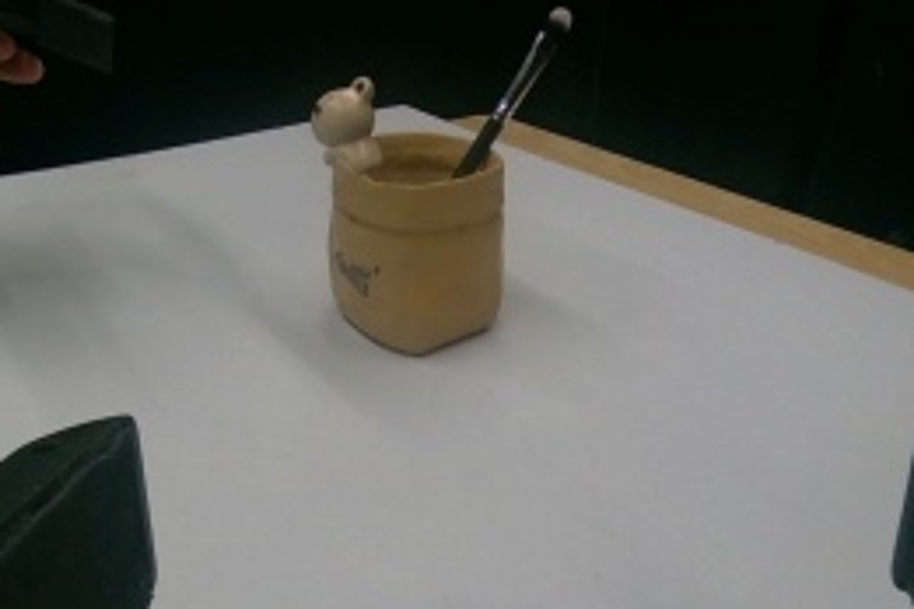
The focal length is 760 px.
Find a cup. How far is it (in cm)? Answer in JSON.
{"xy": [418, 218], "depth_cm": 30.3}
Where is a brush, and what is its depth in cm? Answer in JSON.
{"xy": [558, 26], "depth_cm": 31.7}
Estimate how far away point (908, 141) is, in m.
1.531
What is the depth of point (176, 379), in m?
0.323
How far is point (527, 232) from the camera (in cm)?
45.6
